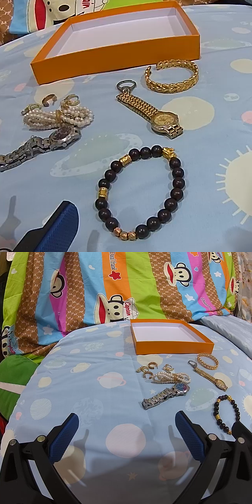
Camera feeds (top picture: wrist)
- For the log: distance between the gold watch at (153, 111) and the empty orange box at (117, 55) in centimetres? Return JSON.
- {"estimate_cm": 9.8}
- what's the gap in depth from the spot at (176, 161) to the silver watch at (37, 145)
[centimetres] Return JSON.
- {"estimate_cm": 4.3}
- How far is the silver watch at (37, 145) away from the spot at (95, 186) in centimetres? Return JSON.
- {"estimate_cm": 7.1}
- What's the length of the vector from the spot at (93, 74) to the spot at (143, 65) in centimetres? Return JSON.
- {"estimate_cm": 6.0}
